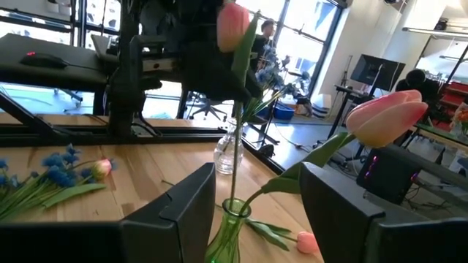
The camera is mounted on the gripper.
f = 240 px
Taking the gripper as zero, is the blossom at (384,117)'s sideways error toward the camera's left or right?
right
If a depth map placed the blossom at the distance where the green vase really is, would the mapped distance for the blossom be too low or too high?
too high
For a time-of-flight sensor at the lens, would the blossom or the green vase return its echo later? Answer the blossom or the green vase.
the green vase
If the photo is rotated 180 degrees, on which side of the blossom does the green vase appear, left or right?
right
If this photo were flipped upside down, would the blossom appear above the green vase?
no
